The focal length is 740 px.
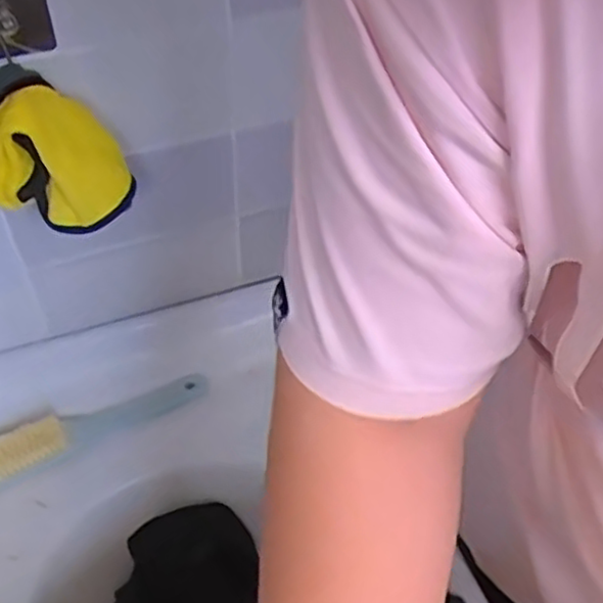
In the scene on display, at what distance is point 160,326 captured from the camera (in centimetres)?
81.3

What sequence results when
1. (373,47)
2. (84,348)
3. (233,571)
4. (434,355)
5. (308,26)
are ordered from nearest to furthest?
(373,47), (308,26), (434,355), (233,571), (84,348)

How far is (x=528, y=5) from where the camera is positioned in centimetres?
21.4

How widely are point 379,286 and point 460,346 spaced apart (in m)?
0.042

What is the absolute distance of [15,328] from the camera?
77.3cm

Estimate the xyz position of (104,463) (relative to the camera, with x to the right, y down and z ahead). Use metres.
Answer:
(-0.195, 0.161, 0.735)

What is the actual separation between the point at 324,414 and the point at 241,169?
39.5cm

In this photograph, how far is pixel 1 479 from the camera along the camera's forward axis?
0.706 meters

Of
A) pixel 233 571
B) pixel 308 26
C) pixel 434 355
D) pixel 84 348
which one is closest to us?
pixel 308 26

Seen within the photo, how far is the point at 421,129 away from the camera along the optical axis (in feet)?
0.838

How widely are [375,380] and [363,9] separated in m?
0.160

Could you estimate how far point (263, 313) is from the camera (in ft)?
2.709

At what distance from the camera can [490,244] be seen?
0.908ft

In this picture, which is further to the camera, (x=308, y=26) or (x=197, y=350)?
(x=197, y=350)

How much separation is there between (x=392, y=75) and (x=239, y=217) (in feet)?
1.689

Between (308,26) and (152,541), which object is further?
(152,541)

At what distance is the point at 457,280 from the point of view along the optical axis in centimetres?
28.8

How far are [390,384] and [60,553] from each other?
0.484 metres

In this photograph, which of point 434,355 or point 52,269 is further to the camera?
point 52,269

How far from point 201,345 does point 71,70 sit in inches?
13.70

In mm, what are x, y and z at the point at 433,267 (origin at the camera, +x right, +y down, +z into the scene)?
(51, -13, 287)

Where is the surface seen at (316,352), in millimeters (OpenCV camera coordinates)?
(7, 23, 343)

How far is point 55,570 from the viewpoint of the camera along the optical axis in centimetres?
68.5
